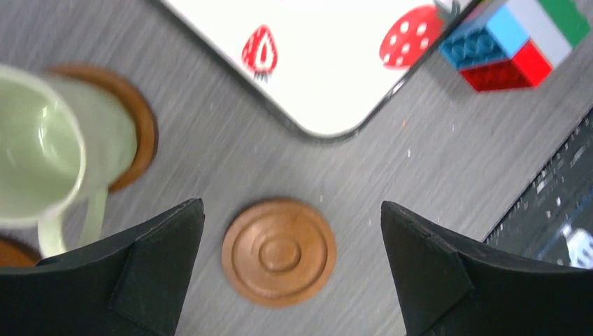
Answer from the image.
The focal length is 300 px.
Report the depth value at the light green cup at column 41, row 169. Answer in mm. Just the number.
224

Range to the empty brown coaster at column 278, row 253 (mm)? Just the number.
288

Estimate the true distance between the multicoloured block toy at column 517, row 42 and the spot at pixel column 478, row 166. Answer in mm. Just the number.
125

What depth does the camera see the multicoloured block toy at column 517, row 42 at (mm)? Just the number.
218

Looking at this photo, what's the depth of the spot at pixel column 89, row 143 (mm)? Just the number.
173

